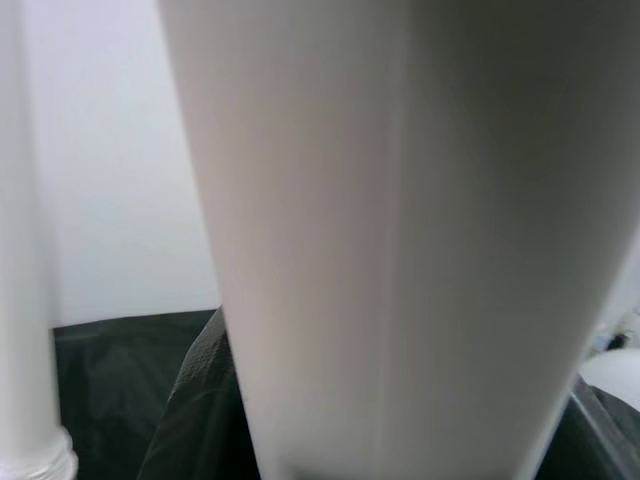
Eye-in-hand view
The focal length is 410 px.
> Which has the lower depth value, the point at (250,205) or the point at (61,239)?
The point at (250,205)
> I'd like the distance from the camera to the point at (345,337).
6 centimetres
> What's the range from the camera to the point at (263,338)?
6 centimetres
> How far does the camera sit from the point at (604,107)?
4 centimetres
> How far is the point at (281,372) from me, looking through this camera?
6 centimetres
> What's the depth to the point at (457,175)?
5 centimetres
